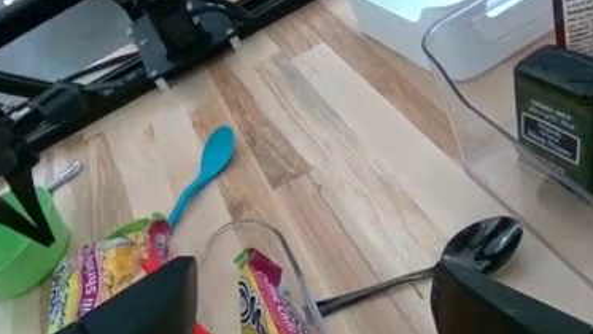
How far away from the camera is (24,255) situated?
1.442 feet

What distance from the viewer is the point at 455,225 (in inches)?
14.39

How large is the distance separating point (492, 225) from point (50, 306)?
0.369 meters

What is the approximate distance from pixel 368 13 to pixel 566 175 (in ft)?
0.886

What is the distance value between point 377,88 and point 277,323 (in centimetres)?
32.3

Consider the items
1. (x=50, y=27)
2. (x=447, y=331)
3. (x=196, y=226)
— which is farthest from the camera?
(x=50, y=27)

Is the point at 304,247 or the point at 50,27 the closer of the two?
the point at 304,247

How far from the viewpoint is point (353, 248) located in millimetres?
379

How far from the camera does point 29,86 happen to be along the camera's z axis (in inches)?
24.12

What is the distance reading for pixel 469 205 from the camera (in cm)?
37.2

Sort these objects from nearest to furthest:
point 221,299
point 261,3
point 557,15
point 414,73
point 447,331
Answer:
point 447,331 → point 557,15 → point 221,299 → point 414,73 → point 261,3

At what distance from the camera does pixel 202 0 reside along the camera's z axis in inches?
25.92

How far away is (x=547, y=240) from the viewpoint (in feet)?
1.092

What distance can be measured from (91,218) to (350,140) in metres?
0.272

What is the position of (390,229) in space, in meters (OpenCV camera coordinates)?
(0.068, 0.046, 0.380)

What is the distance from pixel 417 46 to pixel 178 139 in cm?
26.3

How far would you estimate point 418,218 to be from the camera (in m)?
0.379

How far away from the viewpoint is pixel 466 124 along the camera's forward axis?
0.426 m

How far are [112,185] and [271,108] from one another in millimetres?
188

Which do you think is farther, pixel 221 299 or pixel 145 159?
pixel 145 159

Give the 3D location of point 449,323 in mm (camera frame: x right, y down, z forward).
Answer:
(28, 29, 95)

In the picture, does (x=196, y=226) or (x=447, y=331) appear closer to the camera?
(x=447, y=331)

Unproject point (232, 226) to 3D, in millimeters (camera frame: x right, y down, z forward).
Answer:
(-55, 51, 437)
